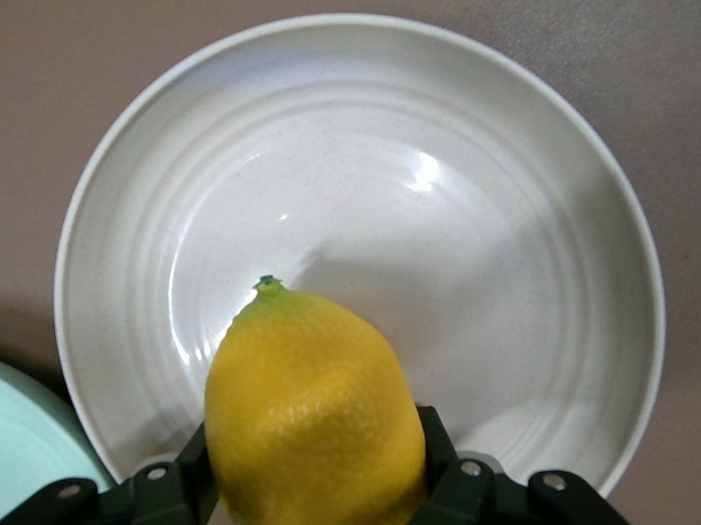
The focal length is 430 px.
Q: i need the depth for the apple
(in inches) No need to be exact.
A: Apple not visible
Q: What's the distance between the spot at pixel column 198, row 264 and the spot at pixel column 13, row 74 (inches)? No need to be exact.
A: 4
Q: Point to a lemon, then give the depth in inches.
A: column 311, row 406, 4 inches
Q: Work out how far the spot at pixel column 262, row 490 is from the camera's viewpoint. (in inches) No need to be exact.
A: 4
